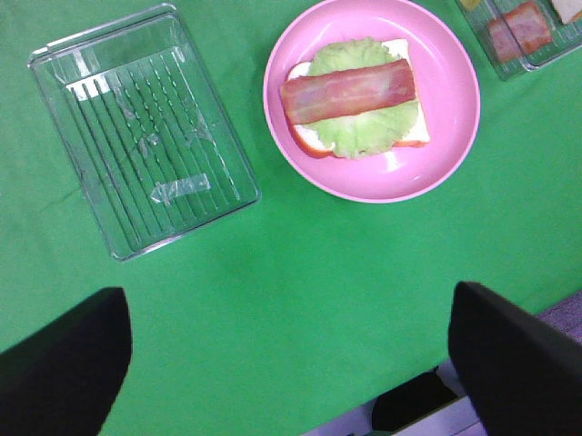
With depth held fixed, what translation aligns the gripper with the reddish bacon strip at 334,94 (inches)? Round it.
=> 2 in to the right, 1 in up
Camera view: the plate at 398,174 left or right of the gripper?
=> right
